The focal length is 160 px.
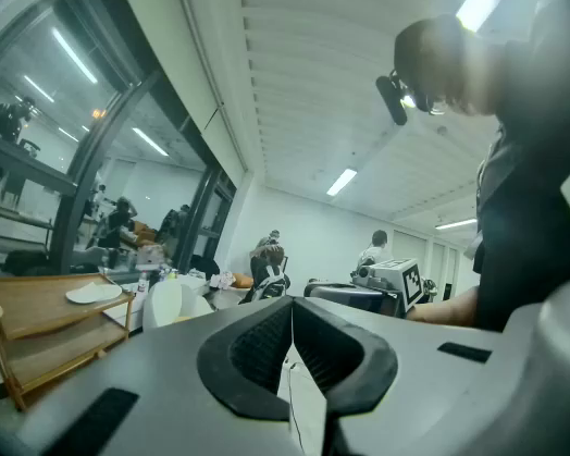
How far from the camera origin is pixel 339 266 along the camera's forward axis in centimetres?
413.9

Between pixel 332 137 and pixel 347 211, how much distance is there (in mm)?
2555

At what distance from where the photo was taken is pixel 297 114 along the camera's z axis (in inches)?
78.98

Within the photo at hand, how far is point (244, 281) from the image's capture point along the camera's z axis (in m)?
2.292

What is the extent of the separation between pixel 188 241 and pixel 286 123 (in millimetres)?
2297

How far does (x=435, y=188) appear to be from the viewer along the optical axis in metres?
2.494

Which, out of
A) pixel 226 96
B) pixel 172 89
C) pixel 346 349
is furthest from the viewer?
pixel 226 96

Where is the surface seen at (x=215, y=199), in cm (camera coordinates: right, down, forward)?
(-129.9, -52.4, 292.9)

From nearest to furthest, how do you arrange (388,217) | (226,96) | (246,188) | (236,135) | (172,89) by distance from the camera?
(172,89)
(226,96)
(236,135)
(246,188)
(388,217)

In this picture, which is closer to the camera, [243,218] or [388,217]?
[243,218]

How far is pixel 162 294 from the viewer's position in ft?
3.767

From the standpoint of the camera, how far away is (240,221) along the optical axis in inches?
135.38

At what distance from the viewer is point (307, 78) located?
1.435m

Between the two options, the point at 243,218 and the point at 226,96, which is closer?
the point at 226,96

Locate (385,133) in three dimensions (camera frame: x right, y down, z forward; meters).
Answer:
(1.380, -1.289, 1.833)

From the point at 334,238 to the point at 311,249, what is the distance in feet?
2.264

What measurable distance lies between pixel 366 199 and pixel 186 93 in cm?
406.8

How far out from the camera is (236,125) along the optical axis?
2.078 meters

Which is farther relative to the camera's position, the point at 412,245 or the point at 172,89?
the point at 412,245

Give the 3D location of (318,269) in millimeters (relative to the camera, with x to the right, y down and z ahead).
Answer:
(839, 1057, 4075)

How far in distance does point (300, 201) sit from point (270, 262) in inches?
108.67

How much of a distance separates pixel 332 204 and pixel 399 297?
443.0 cm

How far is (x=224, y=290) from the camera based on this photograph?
2.326 meters
